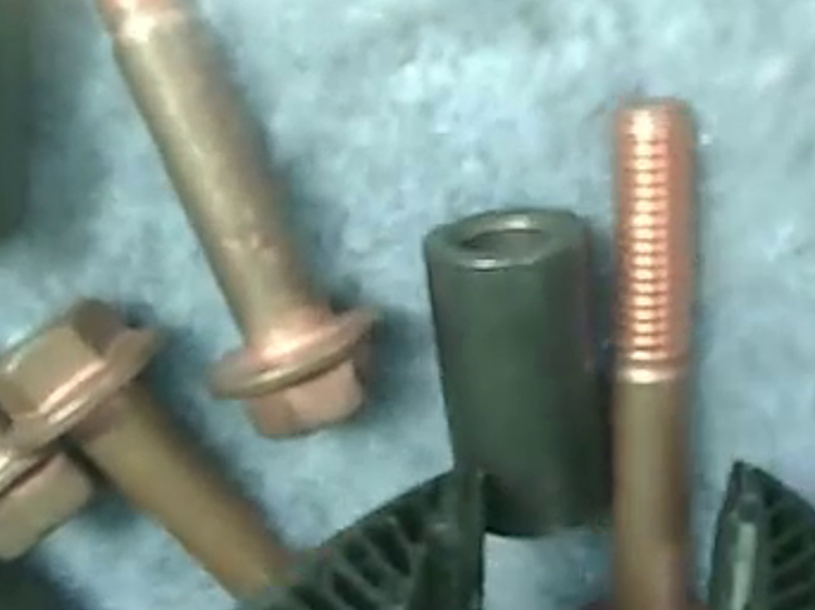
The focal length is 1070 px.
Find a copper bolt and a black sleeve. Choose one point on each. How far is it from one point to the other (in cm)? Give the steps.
Copper bolt: at (644, 370), depth ~ 11.9 cm
Black sleeve: at (520, 360), depth ~ 11.3 cm
Gap in the image plane ~ 1.4 cm
Depth gap = 11.9 - 11.3 = 0.6 cm
Total distance = sqrt(gap in the image plane**2 + depth gap**2) = sqrt(1.4**2 + 0.6**2) = 1.5 cm
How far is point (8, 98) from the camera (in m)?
0.111
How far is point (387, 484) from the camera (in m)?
0.135
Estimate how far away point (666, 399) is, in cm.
12.0
